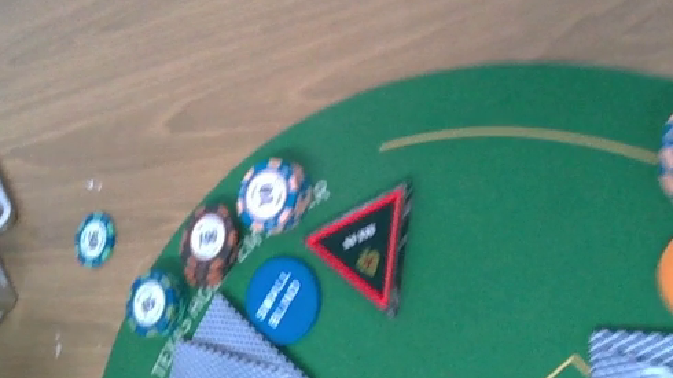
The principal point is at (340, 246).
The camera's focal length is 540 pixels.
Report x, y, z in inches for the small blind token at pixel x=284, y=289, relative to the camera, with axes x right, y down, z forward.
(-1.2, 0.9, 12.0)
